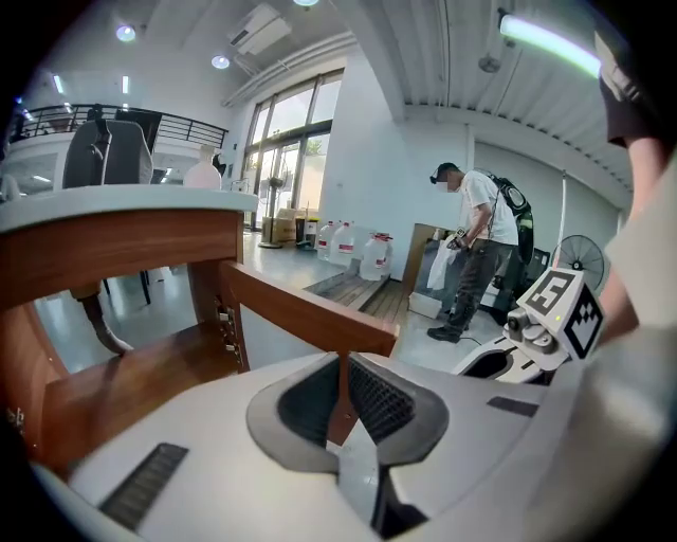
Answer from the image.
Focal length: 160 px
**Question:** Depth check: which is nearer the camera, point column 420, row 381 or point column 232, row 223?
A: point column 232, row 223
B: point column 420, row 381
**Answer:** B

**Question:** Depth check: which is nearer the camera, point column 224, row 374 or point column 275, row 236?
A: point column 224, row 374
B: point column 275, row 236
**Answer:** A

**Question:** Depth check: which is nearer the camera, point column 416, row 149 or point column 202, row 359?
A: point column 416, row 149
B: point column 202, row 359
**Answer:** B

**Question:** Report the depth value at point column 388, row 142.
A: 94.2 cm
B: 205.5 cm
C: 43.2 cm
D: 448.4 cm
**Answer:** B

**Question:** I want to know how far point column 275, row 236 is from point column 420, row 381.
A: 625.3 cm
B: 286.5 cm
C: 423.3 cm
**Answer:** B

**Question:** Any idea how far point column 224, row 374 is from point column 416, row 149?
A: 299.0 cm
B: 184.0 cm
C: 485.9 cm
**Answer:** A

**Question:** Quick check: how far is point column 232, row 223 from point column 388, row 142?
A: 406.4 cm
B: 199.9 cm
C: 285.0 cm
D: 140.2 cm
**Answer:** C

